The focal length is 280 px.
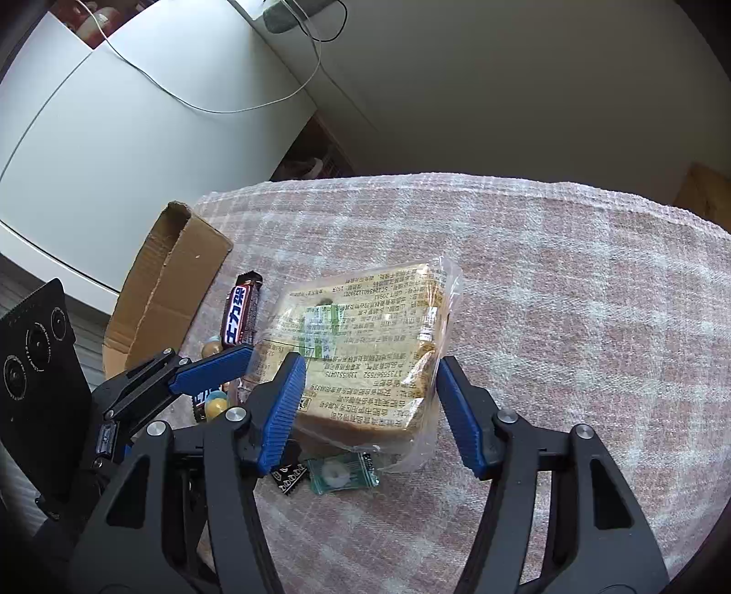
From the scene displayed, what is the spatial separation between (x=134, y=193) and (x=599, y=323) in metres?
0.59

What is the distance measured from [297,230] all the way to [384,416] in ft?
0.63

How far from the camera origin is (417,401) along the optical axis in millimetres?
101

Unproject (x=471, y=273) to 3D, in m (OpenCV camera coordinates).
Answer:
(0.062, -0.009, 0.160)

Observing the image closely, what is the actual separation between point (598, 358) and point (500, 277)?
75 millimetres

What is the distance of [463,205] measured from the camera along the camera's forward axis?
18.0 cm

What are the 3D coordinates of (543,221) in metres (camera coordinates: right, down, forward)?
(0.111, -0.042, 0.148)

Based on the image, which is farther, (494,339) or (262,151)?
(262,151)

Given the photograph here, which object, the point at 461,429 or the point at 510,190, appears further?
the point at 510,190

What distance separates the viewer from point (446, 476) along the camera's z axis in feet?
0.40

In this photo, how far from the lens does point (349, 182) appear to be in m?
0.24

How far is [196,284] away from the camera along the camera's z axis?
0.27 metres

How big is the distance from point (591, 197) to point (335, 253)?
0.640ft

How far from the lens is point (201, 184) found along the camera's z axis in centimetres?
44.6

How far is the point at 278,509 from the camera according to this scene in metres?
0.15

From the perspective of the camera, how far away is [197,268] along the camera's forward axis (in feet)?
0.86

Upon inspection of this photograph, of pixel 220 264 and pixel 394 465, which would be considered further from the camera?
pixel 220 264
